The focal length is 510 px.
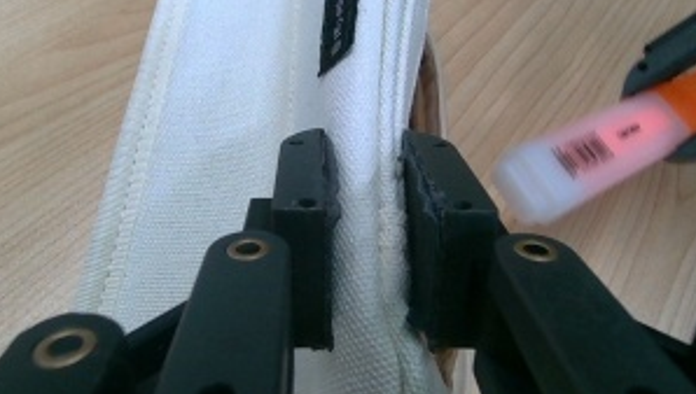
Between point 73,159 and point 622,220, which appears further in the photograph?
point 622,220

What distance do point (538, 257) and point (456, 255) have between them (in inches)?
0.52

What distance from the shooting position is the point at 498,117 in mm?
228

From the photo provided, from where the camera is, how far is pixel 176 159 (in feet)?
0.56

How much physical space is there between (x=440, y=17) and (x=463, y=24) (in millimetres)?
12

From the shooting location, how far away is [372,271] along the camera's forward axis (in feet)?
0.32

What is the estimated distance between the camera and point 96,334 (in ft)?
0.20

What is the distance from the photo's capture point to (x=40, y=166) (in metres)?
0.17

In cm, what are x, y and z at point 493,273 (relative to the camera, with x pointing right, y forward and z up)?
(2.2, 7.6, -1.1)

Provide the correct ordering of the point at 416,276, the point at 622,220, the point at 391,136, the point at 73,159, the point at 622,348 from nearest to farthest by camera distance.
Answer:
the point at 622,348 → the point at 416,276 → the point at 391,136 → the point at 73,159 → the point at 622,220

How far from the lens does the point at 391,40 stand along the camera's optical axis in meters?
0.13

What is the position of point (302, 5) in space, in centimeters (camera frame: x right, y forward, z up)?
(-1.7, 18.2, 7.0)

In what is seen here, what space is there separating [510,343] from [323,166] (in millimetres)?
47

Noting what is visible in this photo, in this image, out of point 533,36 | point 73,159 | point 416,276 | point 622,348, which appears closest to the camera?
point 622,348

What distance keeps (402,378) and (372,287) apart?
0.055 feet

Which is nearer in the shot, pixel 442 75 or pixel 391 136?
pixel 391 136

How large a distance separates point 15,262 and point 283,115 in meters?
0.10

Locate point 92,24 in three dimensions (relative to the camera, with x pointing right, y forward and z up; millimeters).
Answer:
(-102, 196, 69)

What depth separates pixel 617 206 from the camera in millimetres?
223

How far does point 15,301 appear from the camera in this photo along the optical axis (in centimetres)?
14.8

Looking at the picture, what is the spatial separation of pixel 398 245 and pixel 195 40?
0.13 m

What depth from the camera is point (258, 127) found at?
0.579ft

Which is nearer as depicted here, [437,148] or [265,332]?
[265,332]
